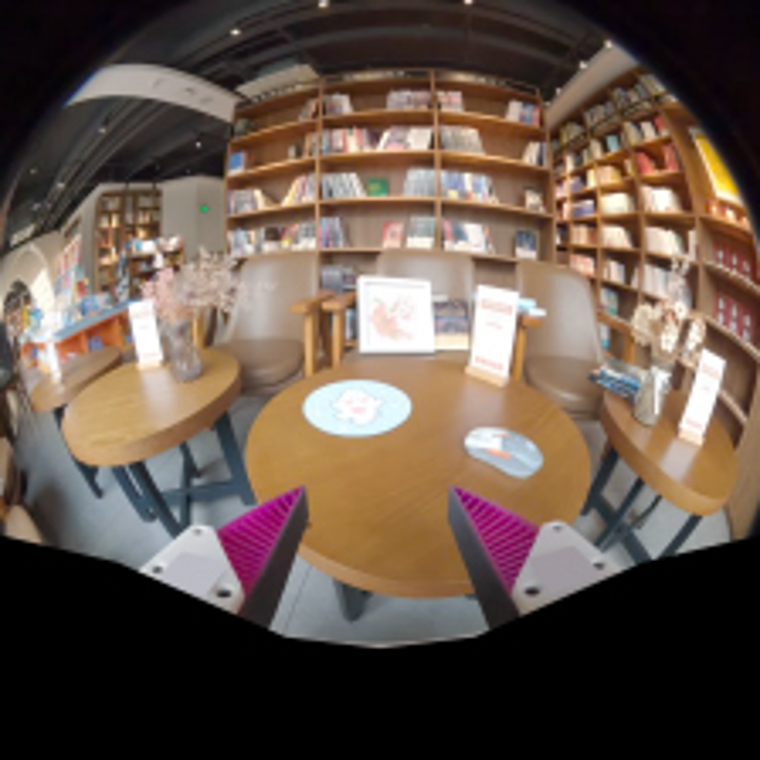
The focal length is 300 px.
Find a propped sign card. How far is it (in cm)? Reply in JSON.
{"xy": [398, 320], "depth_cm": 110.8}
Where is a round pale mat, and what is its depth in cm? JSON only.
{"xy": [357, 408], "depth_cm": 54.0}
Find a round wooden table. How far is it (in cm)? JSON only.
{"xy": [340, 493], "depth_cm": 34.8}
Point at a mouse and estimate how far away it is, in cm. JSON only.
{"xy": [503, 449], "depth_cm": 38.7}
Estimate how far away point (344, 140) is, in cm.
162.8
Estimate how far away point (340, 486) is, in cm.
36.0
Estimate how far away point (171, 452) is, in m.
1.124
